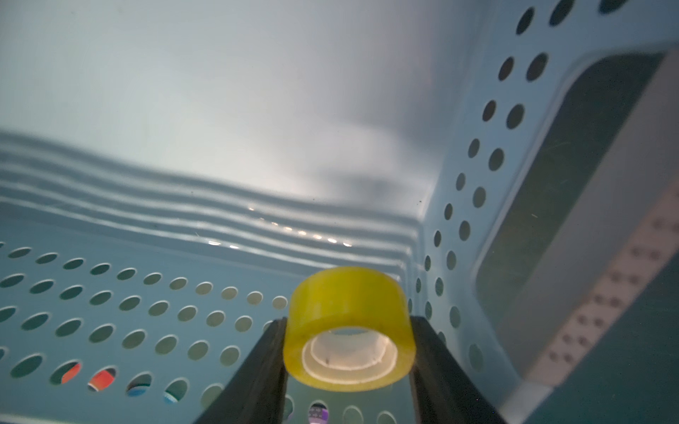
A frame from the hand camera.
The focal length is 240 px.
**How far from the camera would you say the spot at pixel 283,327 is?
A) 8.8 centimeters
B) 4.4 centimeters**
A) 8.8 centimeters

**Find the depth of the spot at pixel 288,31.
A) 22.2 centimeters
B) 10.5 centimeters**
B) 10.5 centimeters

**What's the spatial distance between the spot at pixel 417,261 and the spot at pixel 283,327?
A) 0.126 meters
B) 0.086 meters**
B) 0.086 meters

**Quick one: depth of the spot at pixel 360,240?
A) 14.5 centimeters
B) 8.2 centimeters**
A) 14.5 centimeters

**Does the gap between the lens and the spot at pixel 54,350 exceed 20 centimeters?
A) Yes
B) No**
B) No

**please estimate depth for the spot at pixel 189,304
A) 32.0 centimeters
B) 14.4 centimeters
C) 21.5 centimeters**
B) 14.4 centimeters

